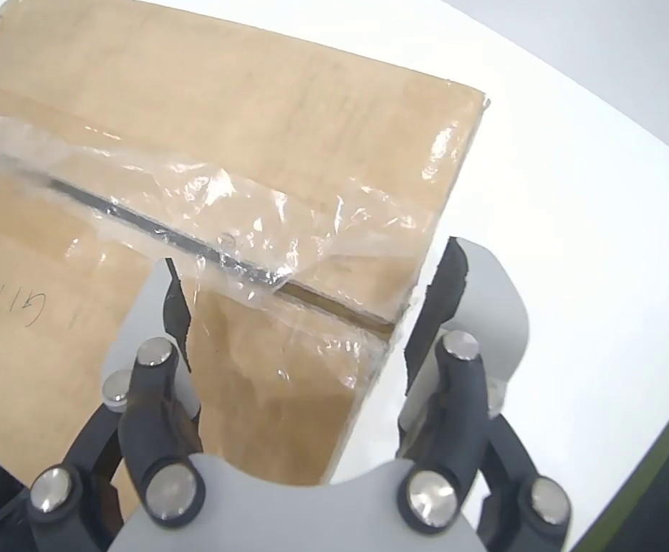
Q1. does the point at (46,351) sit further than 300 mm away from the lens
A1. no

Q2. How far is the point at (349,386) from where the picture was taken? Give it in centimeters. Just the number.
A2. 13.2

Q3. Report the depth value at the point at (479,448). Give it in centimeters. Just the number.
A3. 6.8

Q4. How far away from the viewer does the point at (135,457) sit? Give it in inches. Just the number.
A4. 2.4

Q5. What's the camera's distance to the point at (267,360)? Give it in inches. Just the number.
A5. 5.3

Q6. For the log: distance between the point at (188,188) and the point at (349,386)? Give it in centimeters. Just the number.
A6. 11.1

